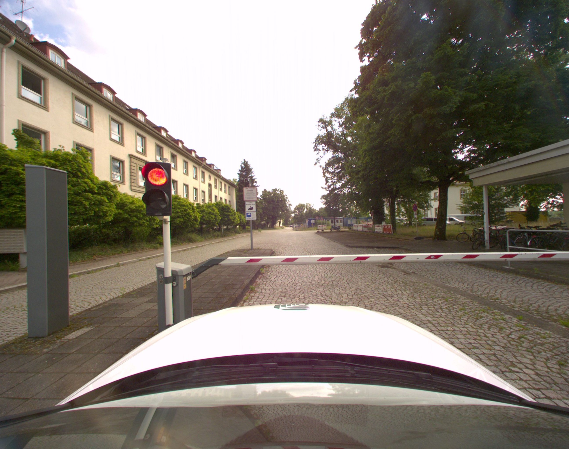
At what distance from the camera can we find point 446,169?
14.6m

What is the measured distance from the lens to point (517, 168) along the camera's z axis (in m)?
8.33

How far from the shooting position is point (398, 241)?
52.8 ft

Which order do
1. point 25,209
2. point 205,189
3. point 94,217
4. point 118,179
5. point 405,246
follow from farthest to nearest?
point 205,189 → point 118,179 → point 405,246 → point 94,217 → point 25,209

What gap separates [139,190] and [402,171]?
2353 cm

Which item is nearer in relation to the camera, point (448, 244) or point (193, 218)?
point (448, 244)

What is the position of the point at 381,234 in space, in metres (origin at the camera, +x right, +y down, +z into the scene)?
(10.98, 1.27, 25.03)

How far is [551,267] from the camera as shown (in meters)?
6.14

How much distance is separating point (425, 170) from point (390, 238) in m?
7.59

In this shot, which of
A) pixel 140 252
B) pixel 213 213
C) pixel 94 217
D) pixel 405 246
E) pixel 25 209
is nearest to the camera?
pixel 25 209

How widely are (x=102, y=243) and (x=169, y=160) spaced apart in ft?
59.2

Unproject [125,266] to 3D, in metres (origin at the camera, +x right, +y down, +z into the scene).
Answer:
(-7.46, 1.97, 9.76)

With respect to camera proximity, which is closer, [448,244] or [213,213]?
[448,244]

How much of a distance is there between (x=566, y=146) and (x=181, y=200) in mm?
22336

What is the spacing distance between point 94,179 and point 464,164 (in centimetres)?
2027

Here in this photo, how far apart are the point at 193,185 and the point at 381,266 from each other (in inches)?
1256

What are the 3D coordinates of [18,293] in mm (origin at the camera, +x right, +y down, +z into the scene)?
(-7674, 1987, 6061)

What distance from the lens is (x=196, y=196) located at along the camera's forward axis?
34.3m

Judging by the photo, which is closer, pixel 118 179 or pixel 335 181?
pixel 118 179

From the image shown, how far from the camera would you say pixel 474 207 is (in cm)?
3364

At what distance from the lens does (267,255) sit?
9738 mm

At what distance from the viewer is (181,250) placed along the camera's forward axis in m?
16.1

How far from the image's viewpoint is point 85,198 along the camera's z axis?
9.58 metres
